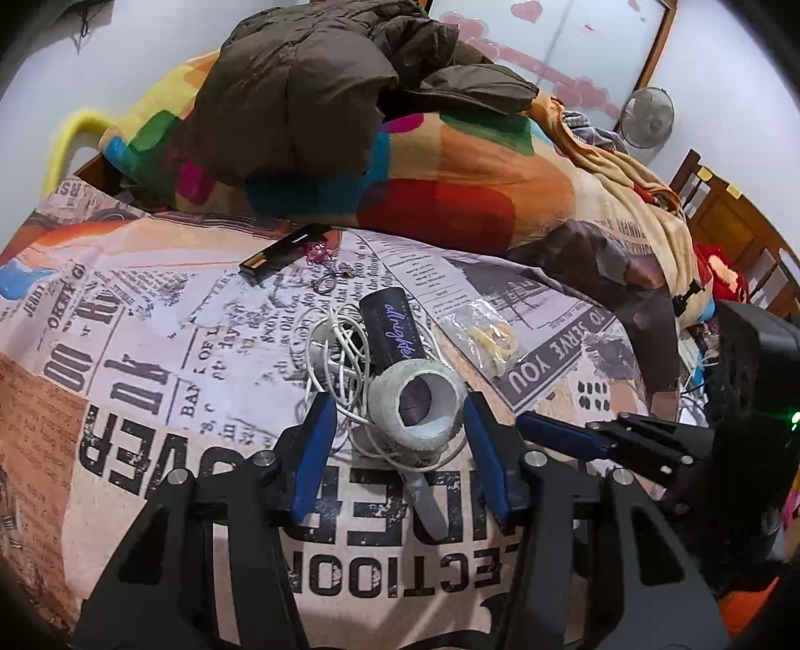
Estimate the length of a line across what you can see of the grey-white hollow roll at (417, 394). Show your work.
Actual size ≈ 3.7 cm
Opposite edges: (408, 448), (423, 359)
Size in the image = √((423 - 408)² + (448 - 359)²) = 90 px
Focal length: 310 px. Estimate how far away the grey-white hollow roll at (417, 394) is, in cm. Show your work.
Depth = focal length · actual size / size in the image = 310 · 3.7 / 90 = 12.7 cm
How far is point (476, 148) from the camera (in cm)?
30.5
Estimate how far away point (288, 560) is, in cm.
10.4
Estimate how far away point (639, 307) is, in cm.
32.6
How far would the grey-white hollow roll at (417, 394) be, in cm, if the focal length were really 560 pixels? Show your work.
Depth = focal length · actual size / size in the image = 560 · 3.7 / 90 = 23.0 cm
